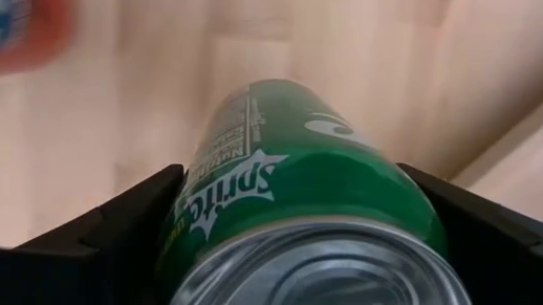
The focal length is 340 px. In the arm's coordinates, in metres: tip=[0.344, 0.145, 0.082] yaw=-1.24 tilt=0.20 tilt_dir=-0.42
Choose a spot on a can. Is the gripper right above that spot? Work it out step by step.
Can: pixel (309, 194)
Where the gripper would land: (292, 176)
Gap right in the image ~ -0.008 m (measured in the arm's xy plane; from this camera angle, the point appears right of the landing spot)
Gap up in the image ~ 0.016 m (measured in the arm's xy plane; from this camera angle, the point appears below the landing spot)
Image right, in the arm's axes = (cos(yaw), sin(yaw)) = (cos(-1.24), sin(-1.24)) = (0.325, -0.946)
Image up, in the arm's axes = (-sin(yaw), cos(yaw)) = (0.946, 0.325)
Move = gap right * image right + gap up * image up = -0.008 * (0.325, -0.946) + 0.016 * (0.946, 0.325) = (0.013, 0.013) m
Goal = tip + move = (0.344, 0.145) + (0.013, 0.013) = (0.357, 0.158) m
Length of the move = sqrt(0.013**2 + 0.013**2) = 0.018 m
Lined up (within 0.02 m)? 0.018 < 0.02, so yes
